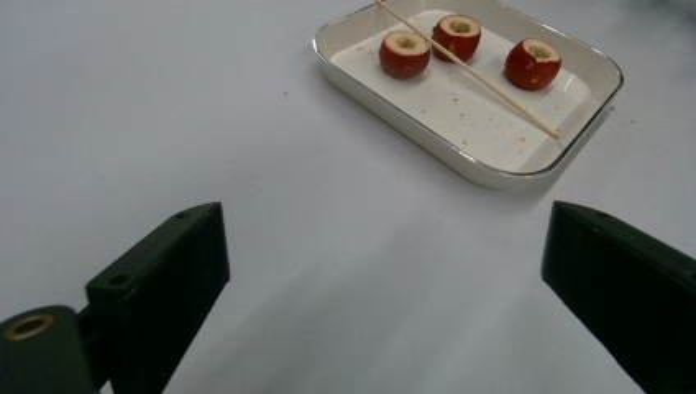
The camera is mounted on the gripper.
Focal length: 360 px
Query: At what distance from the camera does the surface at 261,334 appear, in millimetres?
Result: Roughly 124 millimetres.
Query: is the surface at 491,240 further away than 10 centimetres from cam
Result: Yes.
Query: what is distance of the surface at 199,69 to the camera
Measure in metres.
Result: Roughly 0.206 metres from the viewpoint.
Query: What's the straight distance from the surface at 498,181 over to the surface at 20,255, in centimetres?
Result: 19.5 centimetres
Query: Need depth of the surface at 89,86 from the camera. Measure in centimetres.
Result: Maybe 18.9 centimetres.
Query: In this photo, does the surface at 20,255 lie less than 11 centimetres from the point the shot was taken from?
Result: No.
